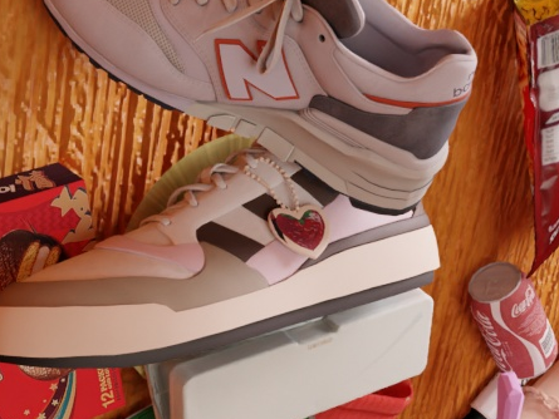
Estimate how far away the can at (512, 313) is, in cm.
93.5
